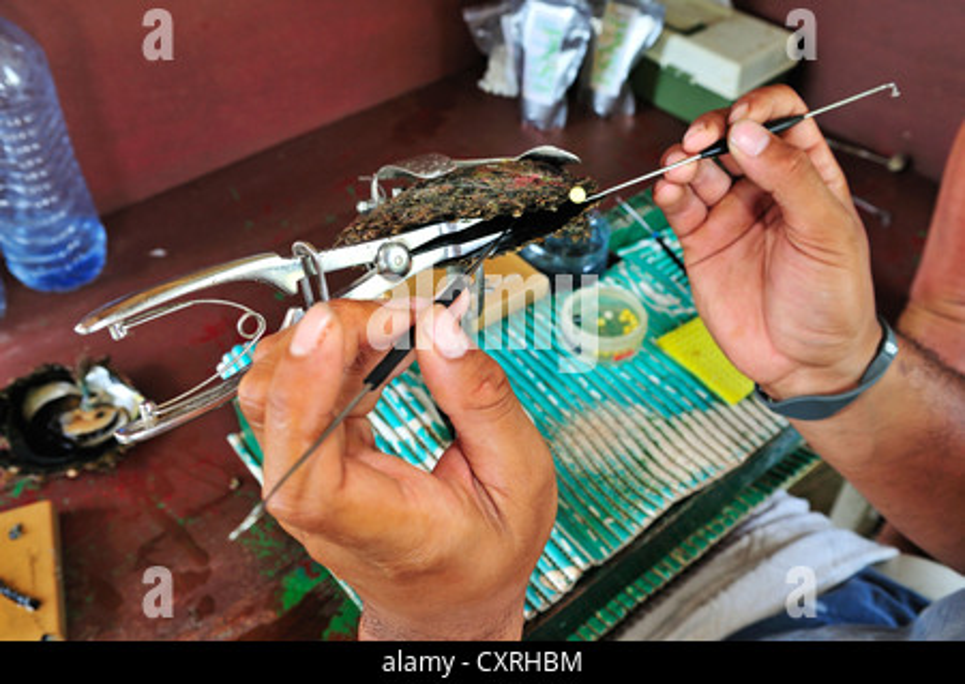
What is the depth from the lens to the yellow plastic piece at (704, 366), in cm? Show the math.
Opposite edges: (675, 328), (737, 403)
Actual size parallel to the image plane ≈ 4.8 cm
Size in the image = √((737 - 675)² + (403 - 328)²) = 97 px
Focal length ≈ 880 px
Distance = focal length · actual size / size in the image = 880 · 4.8 / 97 = 43.5 cm
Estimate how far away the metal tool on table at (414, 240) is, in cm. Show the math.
Opposite edges: (103, 387), (571, 153)
Actual size parallel to the image plane ≈ 17.8 cm
Size in the image = √((571 - 103)² + (387 - 153)²) = 523 px
Distance = focal length · actual size / size in the image = 880 · 17.8 / 523 = 30.0 cm
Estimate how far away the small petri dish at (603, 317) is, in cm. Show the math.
Opposite edges: (559, 322), (648, 322)
Actual size parallel to the image plane ≈ 4.4 cm
Size in the image = 648 - 559 = 89 px
Distance = focal length · actual size / size in the image = 880 · 4.4 / 89 = 43.5 cm
